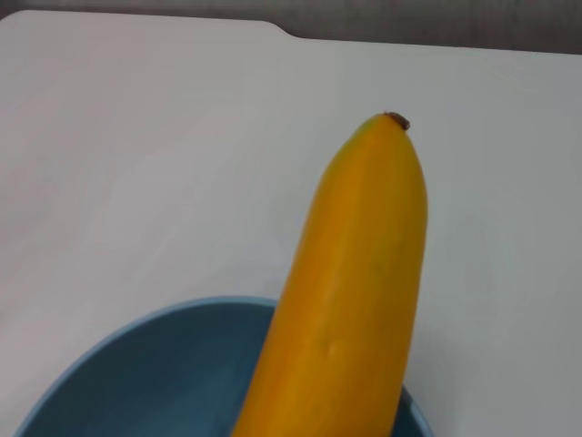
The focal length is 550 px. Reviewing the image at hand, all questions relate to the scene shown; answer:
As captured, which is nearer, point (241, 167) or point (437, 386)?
point (437, 386)

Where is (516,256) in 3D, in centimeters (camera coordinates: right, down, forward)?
(12.8, 2.1, 32.4)

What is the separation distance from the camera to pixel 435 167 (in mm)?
388

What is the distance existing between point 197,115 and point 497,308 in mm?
315

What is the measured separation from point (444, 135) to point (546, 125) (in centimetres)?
6.9

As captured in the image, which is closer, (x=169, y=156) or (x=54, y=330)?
(x=54, y=330)

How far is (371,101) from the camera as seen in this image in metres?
0.46

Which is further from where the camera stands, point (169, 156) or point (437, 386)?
point (169, 156)

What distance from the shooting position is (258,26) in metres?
0.58

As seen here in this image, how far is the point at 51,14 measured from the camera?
732 millimetres

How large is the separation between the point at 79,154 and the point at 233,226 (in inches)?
7.58

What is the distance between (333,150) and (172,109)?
0.18m

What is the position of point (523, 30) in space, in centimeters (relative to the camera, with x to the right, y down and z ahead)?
(19.3, -16.2, 47.5)

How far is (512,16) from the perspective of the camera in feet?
1.54

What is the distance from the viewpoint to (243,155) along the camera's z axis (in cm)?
44.7

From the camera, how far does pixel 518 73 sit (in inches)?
17.21

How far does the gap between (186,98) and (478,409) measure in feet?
1.24

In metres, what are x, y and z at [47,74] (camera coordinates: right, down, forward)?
(-0.277, -0.162, 0.619)

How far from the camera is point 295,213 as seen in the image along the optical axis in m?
0.39

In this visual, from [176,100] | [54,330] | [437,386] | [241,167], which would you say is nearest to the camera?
[437,386]

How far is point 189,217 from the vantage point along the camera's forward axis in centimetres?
41.1

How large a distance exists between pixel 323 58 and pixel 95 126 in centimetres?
22.4

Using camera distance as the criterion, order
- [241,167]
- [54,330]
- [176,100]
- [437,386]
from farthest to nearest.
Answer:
[176,100], [241,167], [54,330], [437,386]
